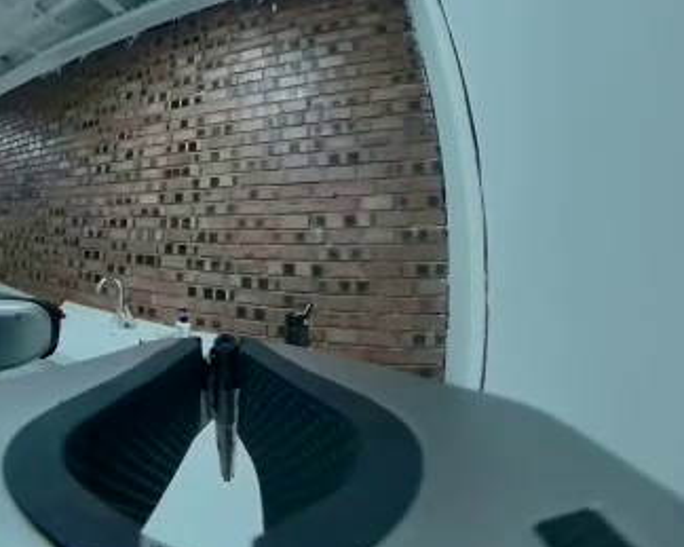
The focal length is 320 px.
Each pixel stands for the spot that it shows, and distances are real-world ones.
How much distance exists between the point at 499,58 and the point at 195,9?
1.581 metres

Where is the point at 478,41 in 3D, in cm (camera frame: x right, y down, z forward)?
(33.3, -46.6, 59.4)

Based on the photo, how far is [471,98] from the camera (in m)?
0.724

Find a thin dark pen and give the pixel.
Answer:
[222,417]

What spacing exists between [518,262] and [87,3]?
2.615m

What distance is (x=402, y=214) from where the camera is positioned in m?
1.177

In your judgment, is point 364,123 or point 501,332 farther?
point 364,123

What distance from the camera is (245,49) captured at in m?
1.178

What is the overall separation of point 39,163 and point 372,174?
6.801ft

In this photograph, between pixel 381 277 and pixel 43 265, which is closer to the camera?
pixel 381 277

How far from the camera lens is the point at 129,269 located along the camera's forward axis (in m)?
1.307

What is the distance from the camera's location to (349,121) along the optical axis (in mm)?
1166

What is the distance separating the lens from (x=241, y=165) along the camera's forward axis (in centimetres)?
122.1

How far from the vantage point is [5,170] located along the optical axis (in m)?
1.402

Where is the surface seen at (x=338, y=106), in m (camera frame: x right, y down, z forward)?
(0.018, -0.643, 1.165)

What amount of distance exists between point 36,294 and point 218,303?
1.301 meters

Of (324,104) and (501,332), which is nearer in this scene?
(501,332)

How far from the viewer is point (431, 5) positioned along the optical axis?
29.43 inches
